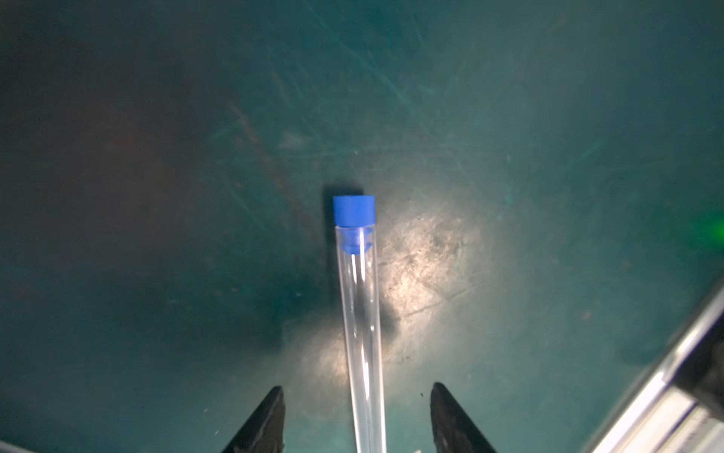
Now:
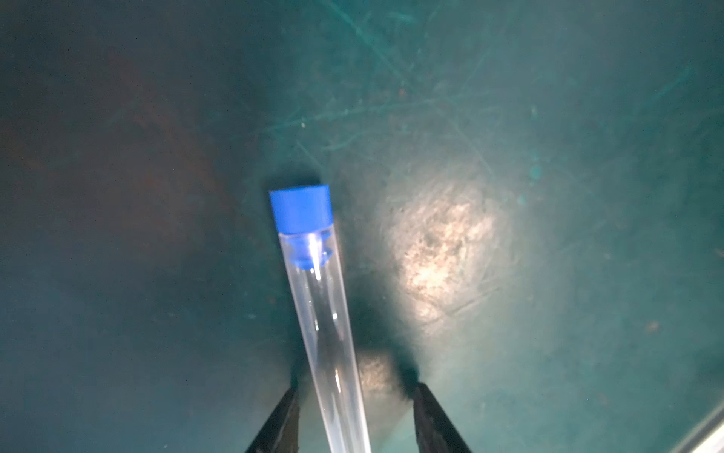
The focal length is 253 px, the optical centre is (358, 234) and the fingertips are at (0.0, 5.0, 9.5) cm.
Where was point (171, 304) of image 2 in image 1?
[235, 280]
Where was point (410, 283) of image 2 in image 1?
[421, 273]
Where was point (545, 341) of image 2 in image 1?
[515, 324]
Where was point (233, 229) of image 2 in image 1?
[295, 223]
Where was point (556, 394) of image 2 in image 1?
[522, 368]
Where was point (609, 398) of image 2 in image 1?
[559, 372]
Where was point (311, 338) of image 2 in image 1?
[350, 312]
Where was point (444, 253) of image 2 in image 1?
[446, 252]
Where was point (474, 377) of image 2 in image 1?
[464, 352]
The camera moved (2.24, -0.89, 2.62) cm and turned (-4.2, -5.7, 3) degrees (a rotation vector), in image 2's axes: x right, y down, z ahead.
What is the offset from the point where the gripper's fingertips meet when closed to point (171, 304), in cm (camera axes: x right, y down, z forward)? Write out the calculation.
Same point in image 1: (235, 280)
Lens distortion: small
With the camera's turn undone = (235, 280) rotated by (4.2, 5.7, -3) degrees = (268, 265)
Disparity in x = 268 − 171 = 97 px
Pixels from centre = 268 − 358 = -90 px
Depth = (focal length × move right − pixels from centre × move ahead) / disparity = (253 × 2.24 − (-90) × 2.62) / 97 = (566.72 − (-235.8)) / 97 = 802.52 / 97 = 8.3 cm
Right of the camera ≈ -6.1 cm
Down from the camera ≈ 2.1 cm
From the fingertips = (right, down, depth) − fingertips = (-6.1, 2.1, 8.3) − (0.0, 5.0, 9.5) = (-6.1, -2.9, -1.2) cm
Between the fingers? no
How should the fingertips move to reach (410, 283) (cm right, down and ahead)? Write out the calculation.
Same point in image 1: (421, 273)
Lens distortion: small
With the camera's turn undone = (421, 273) rotated by (4.2, 5.7, -3) degrees = (449, 251)
Disparity in x = 449 − 410 = 39 px
Pixels from centre = 449 − 358 = 91 px
Depth = (focal length × move right − pixels from centre × move ahead) / disparity = (253 × 2.24 − 91 × 2.62) / 39 = (566.72 − 238.42) / 39 = 328.3 / 39 = 8.4 cm
Right of the camera = (x − centre x) × depth / focal length = (410 − 358) × 8.4 / 253 = 1.7 cm
Down from the camera = (y − centre y) × depth / focal length = (283 − 234) × 8.4 / 253 = 1.6 cm
From the fingertips = (right, down, depth) − fingertips = (1.7, 1.6, 8.4) − (0.0, 5.0, 9.5) = (1.7, -3.4, -1.1) cm
Between the fingers? no
